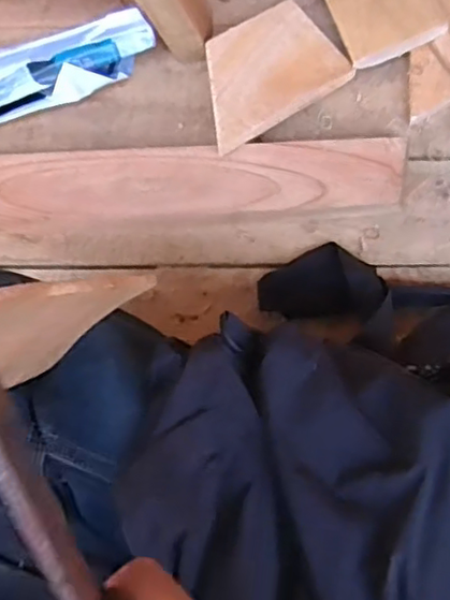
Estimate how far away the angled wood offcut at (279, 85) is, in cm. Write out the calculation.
Opposite edges: (218, 152), (355, 69)
Actual span ≈ 13.6 cm
Span in pixels = √((355 − 218)² + (152 − 69)²) = 160 px
Focal length ≈ 680 px
Depth = focal length × actual span ÷ span in pixels = 680 × 13.6 ÷ 160 = 57.8 cm
